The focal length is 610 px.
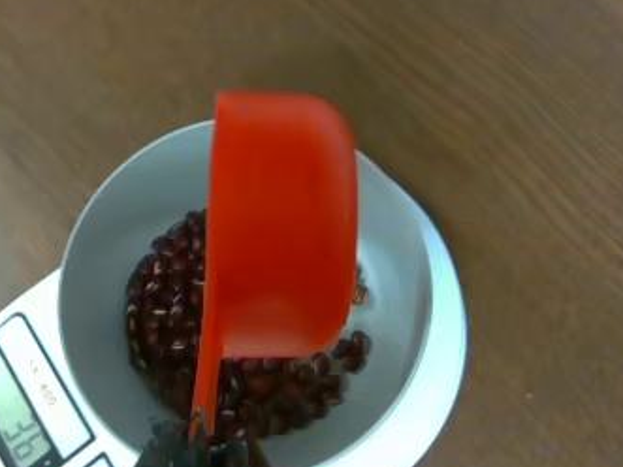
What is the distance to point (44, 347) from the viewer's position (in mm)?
253

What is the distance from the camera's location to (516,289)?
281 millimetres

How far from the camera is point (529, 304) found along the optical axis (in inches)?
10.97

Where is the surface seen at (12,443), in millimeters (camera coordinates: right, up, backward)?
(-127, -90, -244)

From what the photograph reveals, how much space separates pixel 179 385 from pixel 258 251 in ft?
0.425

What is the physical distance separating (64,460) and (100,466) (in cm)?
1.6

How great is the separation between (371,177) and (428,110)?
0.117 m

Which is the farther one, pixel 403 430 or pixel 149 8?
pixel 149 8

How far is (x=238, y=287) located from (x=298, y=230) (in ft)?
0.046

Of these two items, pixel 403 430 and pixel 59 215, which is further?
pixel 59 215

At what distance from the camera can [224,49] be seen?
12.82 inches

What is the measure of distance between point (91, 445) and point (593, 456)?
20.0cm

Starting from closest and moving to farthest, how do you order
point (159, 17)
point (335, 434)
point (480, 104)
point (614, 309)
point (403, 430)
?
point (335, 434) → point (403, 430) → point (614, 309) → point (480, 104) → point (159, 17)

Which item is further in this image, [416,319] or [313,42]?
[313,42]

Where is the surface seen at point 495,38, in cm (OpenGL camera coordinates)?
(9.0, 9.7, -32.2)

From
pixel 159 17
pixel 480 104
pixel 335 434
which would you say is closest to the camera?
pixel 335 434

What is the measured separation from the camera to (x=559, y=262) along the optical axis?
28.4 cm

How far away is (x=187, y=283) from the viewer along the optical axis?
226mm

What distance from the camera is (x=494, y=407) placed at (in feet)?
0.868

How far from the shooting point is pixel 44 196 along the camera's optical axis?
30.0 cm

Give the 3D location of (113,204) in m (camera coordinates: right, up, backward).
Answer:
(-0.071, 0.010, -0.211)

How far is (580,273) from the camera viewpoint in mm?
282
